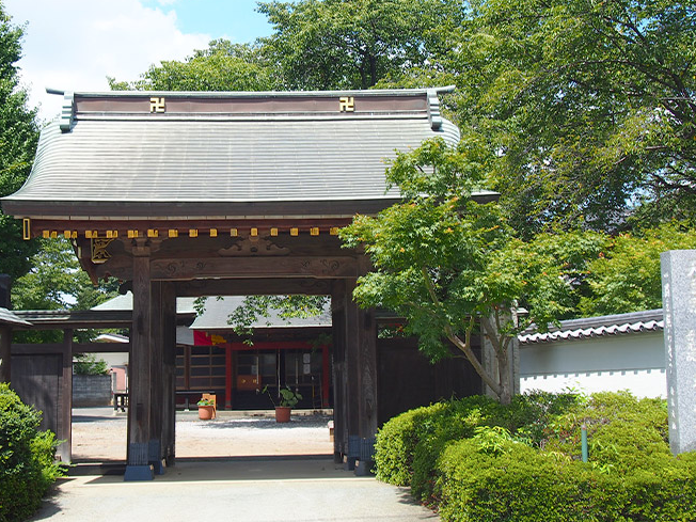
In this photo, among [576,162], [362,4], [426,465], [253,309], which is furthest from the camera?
[362,4]

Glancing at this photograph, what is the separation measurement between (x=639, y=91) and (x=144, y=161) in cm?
1242

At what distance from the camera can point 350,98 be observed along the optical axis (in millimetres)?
13498

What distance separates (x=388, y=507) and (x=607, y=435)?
2.71 metres

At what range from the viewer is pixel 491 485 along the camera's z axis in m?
6.76

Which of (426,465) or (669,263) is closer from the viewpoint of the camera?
(669,263)

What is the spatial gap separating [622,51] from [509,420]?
11670 mm

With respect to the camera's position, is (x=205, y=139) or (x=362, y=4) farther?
(x=362, y=4)

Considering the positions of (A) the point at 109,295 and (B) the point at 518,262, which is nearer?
(B) the point at 518,262

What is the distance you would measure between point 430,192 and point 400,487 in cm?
409

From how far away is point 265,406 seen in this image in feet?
99.7

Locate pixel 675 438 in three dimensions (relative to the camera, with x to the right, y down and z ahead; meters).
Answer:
(3.23, 1.75, 7.29)

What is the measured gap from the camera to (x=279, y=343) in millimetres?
30002

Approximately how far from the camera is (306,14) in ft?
102

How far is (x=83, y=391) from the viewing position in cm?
3724

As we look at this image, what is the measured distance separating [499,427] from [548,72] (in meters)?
11.3

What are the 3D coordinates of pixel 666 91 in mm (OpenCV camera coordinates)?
(7731, -4119, 17917)

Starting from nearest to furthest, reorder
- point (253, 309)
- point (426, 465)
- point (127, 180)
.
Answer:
point (426, 465) < point (127, 180) < point (253, 309)

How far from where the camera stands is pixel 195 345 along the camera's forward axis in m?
29.9

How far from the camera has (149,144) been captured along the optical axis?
40.8ft

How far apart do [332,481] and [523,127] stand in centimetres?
1202

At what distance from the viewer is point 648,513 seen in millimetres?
6607

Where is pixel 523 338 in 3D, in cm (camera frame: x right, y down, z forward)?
(273, 121, 1148)
